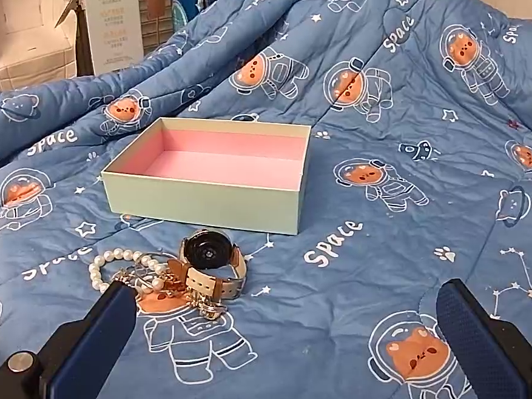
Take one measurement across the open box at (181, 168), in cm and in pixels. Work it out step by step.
Actual span ≈ 21.8 cm
Opposite edges: (112, 161), (305, 181)
Span in the image = √((305 - 112)² + (181 - 161)²) = 194 px
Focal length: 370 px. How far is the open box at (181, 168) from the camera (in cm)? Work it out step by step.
Distance from the camera = focal length × actual span / span in the image = 370 × 21.8 / 194 = 41.6 cm
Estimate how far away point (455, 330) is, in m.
0.09
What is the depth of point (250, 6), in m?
0.57
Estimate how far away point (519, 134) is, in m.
0.50
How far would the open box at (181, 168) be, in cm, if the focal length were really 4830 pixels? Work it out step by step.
Distance from the camera = focal length × actual span / span in the image = 4830 × 21.8 / 194 = 542.8 cm
